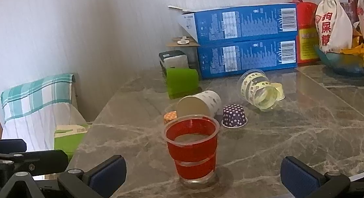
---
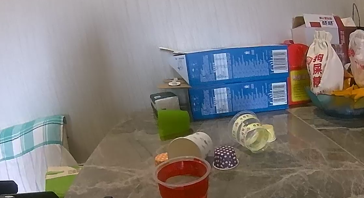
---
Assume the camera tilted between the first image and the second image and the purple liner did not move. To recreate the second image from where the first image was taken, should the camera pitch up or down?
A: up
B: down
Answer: A
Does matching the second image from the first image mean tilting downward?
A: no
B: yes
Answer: A
